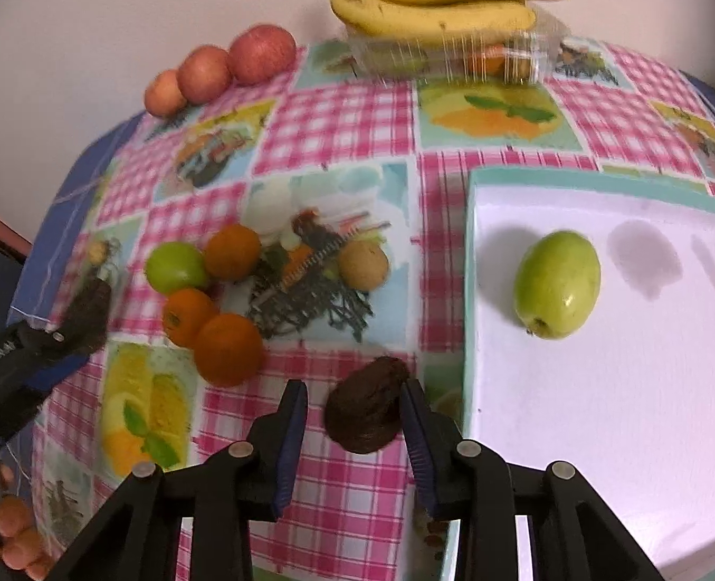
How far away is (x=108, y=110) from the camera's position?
39.5cm

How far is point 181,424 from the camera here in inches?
6.58

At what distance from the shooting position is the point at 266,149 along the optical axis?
0.23m

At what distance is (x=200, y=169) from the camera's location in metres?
0.25

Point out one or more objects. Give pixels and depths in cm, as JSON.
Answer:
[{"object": "green fruit", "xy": [558, 284], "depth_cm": 10.8}, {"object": "white tray", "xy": [616, 418], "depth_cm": 10.8}]

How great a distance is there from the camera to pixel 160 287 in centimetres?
18.1

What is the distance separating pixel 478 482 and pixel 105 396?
0.877ft

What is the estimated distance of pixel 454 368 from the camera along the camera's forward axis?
144mm

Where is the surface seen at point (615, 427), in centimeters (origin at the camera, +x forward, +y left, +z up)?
(10.7, -12.4, -6.3)

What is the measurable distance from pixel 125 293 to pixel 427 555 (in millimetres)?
288

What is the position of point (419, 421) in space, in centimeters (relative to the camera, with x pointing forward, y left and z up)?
(8.9, -1.8, -3.9)

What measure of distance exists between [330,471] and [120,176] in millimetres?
409

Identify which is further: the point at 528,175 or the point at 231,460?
the point at 528,175

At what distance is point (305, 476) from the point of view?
0.14m

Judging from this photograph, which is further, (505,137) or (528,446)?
(505,137)

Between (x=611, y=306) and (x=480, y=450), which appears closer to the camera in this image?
(x=480, y=450)

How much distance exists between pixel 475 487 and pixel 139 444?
0.712ft

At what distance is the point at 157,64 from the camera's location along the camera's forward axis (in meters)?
0.34
